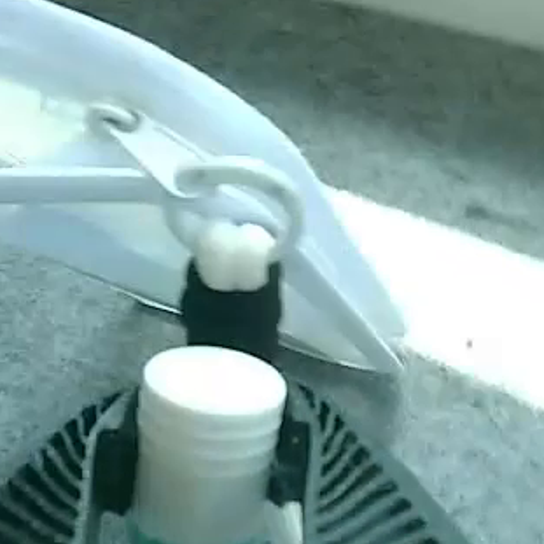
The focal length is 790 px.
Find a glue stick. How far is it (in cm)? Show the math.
Location: (212, 401)
Opposite edges: (134, 506), (263, 520)
Apparent size = sqrt((263 - 134)**2 + (520 - 506)**2) = 130 px
Actual size ~ 1.9 cm
Distance = focal length * actual size / apparent size = 790 * 1.9 / 130 = 11.5 cm
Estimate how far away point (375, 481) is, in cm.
10.2
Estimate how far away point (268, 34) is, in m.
0.479
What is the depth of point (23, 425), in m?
0.318
